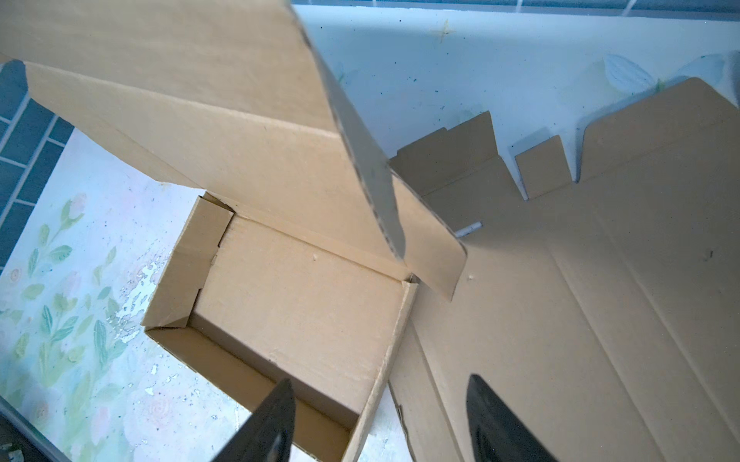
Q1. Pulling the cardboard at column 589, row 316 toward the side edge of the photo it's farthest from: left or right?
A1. left

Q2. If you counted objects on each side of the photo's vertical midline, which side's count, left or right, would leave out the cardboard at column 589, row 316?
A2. left

